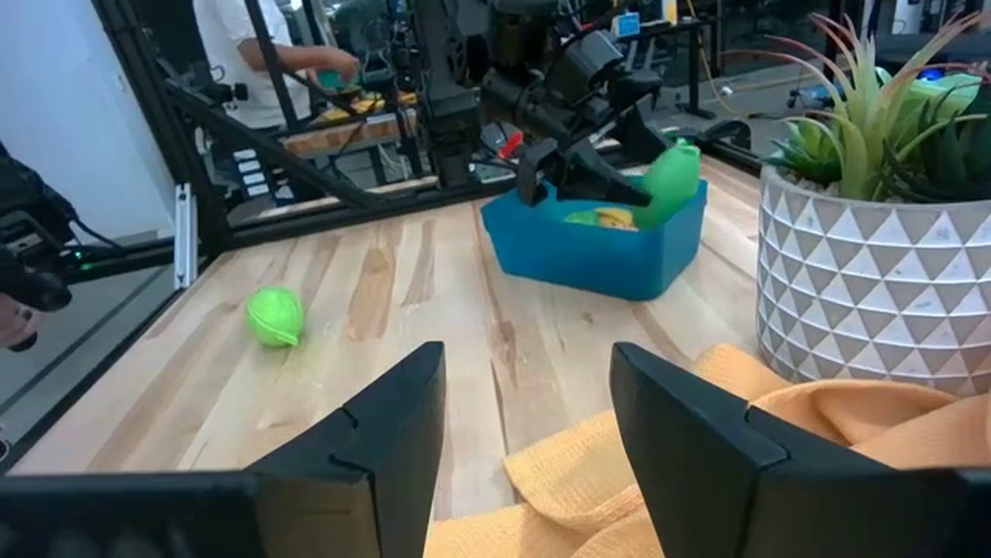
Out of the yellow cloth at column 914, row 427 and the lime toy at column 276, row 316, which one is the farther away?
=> the lime toy
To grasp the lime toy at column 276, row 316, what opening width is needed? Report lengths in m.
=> 0.049 meters
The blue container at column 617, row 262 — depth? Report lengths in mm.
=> 410 millimeters
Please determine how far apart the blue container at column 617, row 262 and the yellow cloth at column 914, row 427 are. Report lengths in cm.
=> 21.9 centimeters
